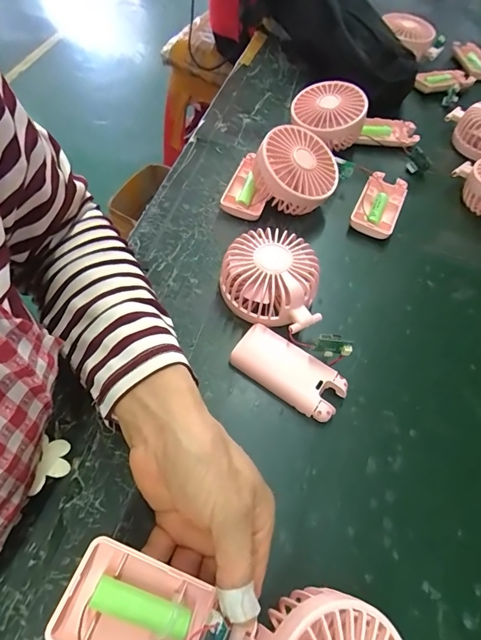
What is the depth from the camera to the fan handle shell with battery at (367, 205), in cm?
43.0
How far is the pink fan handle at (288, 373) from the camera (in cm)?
31.7
